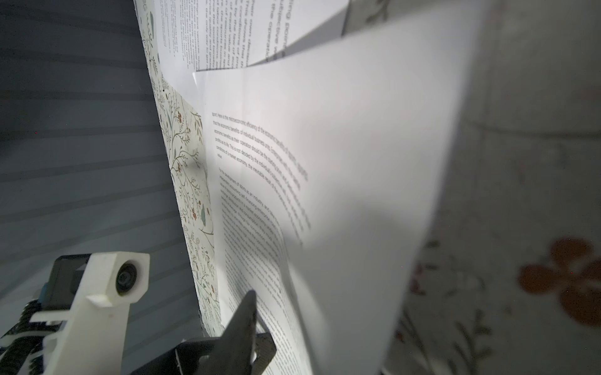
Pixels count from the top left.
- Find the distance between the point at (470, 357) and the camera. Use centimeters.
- 5.9 cm
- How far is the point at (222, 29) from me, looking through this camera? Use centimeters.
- 13.1 cm
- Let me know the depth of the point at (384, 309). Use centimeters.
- 7.8 cm
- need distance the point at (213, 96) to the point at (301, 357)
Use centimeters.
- 18.3 cm
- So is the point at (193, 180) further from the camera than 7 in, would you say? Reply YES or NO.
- YES
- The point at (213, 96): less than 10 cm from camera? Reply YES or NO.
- NO
